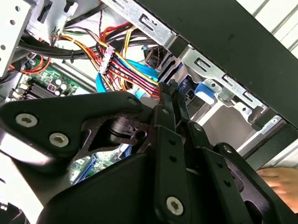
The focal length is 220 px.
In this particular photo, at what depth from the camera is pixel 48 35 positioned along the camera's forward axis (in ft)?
0.823

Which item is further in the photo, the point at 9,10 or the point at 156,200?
the point at 9,10

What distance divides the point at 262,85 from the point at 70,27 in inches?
10.02

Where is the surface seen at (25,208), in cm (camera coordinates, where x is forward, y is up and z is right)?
(7.0, -3.1, -3.9)

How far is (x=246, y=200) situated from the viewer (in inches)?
4.02

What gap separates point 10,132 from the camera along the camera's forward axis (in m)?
0.064

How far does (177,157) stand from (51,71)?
0.288 meters

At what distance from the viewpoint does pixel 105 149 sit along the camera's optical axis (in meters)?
0.108

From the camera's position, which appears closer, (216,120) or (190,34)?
(190,34)

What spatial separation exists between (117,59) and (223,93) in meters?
0.093

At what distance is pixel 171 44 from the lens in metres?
0.148

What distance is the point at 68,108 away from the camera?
3.32 inches

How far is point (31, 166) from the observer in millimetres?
68

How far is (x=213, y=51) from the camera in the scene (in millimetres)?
145

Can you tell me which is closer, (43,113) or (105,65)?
(43,113)

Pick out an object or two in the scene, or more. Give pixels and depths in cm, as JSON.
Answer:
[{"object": "case wall", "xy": [243, 43], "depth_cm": 14.2}]

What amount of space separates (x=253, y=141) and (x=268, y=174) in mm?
280

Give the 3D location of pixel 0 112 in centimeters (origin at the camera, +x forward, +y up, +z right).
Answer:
(6.8, 0.0, -4.6)
